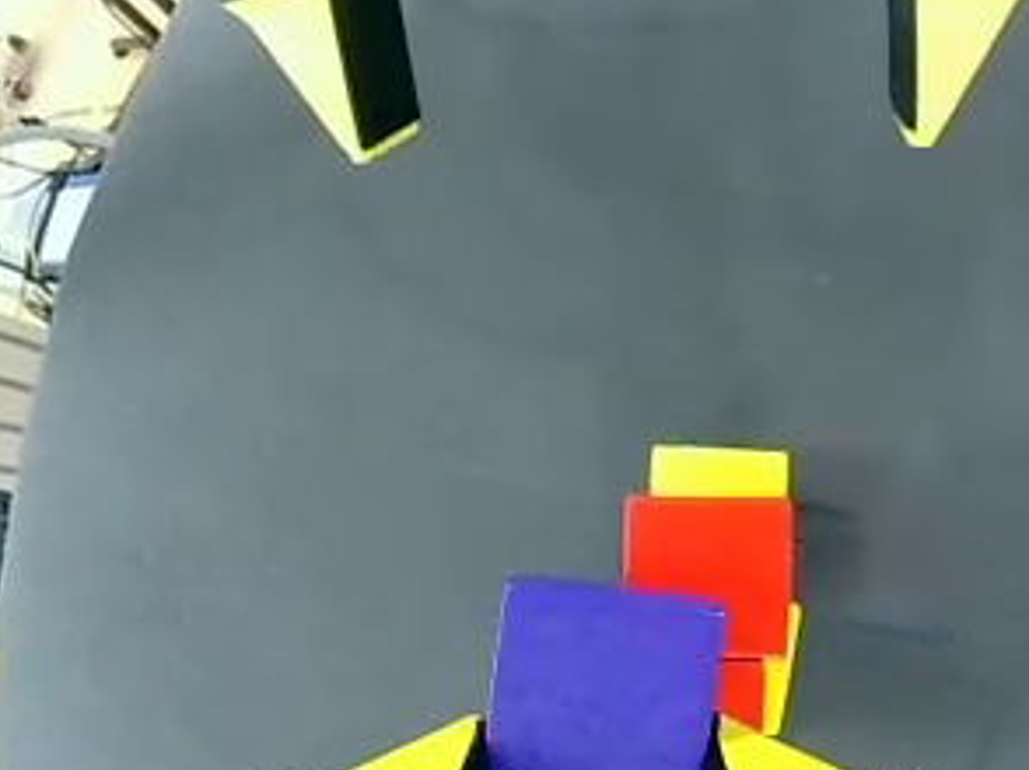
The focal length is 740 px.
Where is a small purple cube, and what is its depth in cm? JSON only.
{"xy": [603, 684], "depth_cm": 9.3}
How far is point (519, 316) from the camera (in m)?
0.27
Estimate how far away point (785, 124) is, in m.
0.26
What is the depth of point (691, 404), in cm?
25.5
